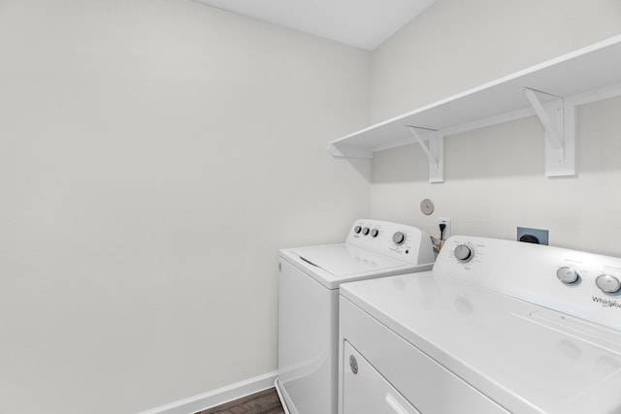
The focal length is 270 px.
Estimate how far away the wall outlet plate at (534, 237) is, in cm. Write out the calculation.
Edges: (516, 234), (549, 237)
True span ≈ 13.0 cm
Span in the image = √((549 − 516)² + (237 − 234)²) = 33 px
Depth = focal length × true span ÷ span in the image = 270 × 13.0 ÷ 33 = 106.4 cm
